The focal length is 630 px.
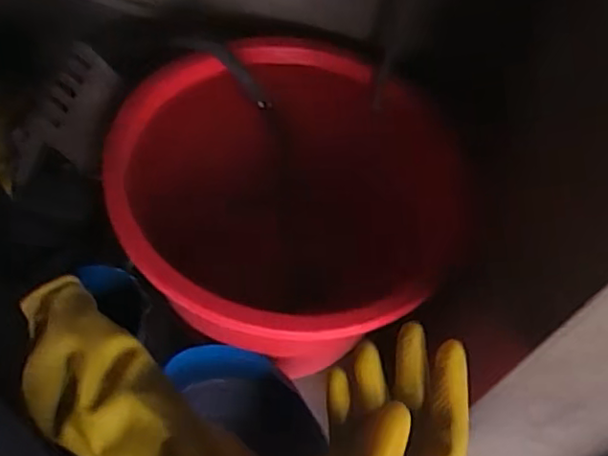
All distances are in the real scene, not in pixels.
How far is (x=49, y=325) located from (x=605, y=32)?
41.95 inches

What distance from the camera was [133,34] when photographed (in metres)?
1.466

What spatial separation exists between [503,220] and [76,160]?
0.853 meters

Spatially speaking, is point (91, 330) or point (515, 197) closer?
point (91, 330)

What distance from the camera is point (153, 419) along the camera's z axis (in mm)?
368

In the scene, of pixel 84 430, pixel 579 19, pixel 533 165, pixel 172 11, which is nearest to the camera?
pixel 84 430

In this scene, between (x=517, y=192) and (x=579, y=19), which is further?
(x=517, y=192)

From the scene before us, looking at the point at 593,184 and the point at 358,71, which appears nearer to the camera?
the point at 593,184

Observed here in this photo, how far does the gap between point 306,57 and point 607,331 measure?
92.5cm

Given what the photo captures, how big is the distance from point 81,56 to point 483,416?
0.972 m

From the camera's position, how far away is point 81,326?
386mm

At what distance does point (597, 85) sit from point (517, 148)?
0.193 meters

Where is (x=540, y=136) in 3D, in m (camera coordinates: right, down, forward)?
(0.471, -0.182, 1.244)

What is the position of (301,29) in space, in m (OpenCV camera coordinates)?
(-0.006, -0.431, 1.372)

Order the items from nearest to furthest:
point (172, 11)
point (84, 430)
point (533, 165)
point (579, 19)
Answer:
point (84, 430) → point (579, 19) → point (533, 165) → point (172, 11)

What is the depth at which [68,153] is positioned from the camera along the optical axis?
1.133 meters

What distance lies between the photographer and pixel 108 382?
0.380 meters

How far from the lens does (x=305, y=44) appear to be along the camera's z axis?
52.31 inches

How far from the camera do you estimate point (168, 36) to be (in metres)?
1.457

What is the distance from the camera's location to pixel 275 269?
1428 mm

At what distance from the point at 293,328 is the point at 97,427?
0.566 meters

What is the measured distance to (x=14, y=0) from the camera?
4.853 ft

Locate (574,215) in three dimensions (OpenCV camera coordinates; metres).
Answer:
(0.535, -0.026, 1.231)
